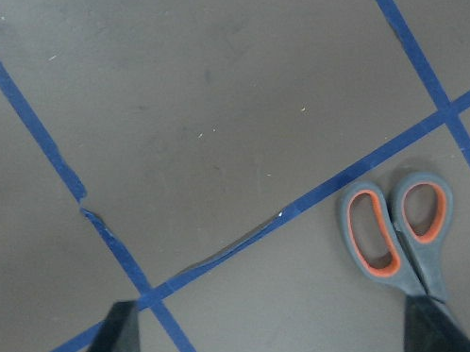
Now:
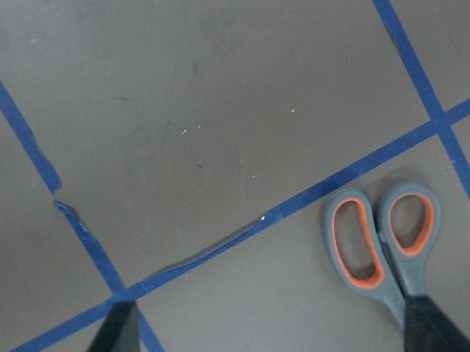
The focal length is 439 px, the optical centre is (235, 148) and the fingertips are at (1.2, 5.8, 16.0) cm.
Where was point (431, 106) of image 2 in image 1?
[438, 96]
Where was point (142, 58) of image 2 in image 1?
[156, 67]
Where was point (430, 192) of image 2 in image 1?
[442, 181]
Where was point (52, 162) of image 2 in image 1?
[76, 172]
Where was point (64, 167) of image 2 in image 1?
[88, 176]
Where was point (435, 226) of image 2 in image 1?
[448, 213]
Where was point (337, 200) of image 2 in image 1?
[351, 193]
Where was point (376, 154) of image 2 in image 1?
[386, 146]
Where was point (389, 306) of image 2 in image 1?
[407, 292]
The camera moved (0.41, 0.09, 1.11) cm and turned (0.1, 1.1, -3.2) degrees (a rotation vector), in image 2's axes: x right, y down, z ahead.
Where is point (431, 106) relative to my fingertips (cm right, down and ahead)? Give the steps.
Same point in image 1: (438, 96)
Lens distortion: small
With the camera's turn undone = (438, 96) rotated by (-0.1, -1.1, 3.2) degrees = (430, 108)
Parallax in y = 108 - 106 = 2 px, too small to triangulate
Depth by eye ≈ 28.3 cm
Right of the camera = (x - centre x) × depth / focal length = (431 - 235) × 28.3 / 439 = 12.6 cm
Down from the camera = (y - centre y) × depth / focal length = (106 - 148) × 28.3 / 439 = -2.7 cm
From the fingertips = (right, down, depth) - fingertips = (12.6, -2.7, 28.3) - (1.2, 5.8, 16.0) = (11.4, -8.5, 12.3) cm
Between the fingers? no
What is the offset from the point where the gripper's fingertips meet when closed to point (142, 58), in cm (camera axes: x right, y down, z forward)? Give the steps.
Same point in image 1: (156, 67)
Lens distortion: small
With the camera's turn undone = (156, 67) rotated by (-0.1, -1.1, 3.2) degrees = (152, 63)
Parallax in x = 152 - 142 = 10 px
Pixels from centre = 152 - 235 = -83 px
Depth = (focal length × move right - pixels from centre × move ahead) / parallax = (439 × 0.41 - (-83) × 1.11) / 10 = (179.99 - (-92.13)) / 10 = 272.12 / 10 = 27.2 cm
Right of the camera = (x - centre x) × depth / focal length = (142 - 235) × 27.2 / 439 = -5.8 cm
Down from the camera = (y - centre y) × depth / focal length = (58 - 148) × 27.2 / 439 = -5.6 cm
From the fingertips = (right, down, depth) - fingertips = (-5.8, -5.6, 27.2) - (1.2, 5.8, 16.0) = (-7.0, -11.4, 11.2) cm
Between the fingers? no
